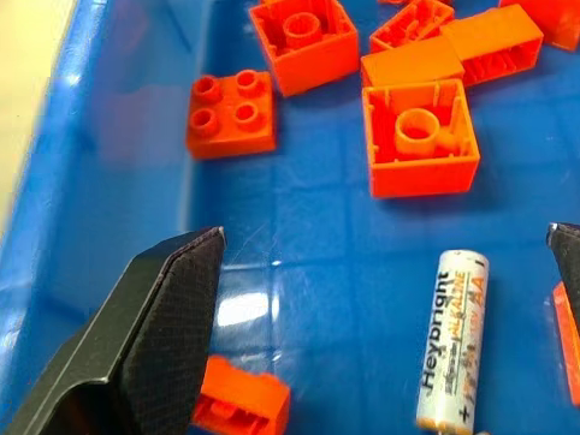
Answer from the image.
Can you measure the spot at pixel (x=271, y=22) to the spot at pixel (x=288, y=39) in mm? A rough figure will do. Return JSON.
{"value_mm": 13}
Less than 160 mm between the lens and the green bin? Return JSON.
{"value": null}
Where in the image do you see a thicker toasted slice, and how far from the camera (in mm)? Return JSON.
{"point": null, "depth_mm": null}
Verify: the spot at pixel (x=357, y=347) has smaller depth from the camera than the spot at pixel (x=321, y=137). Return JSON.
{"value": true}
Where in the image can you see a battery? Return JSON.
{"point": [453, 339]}
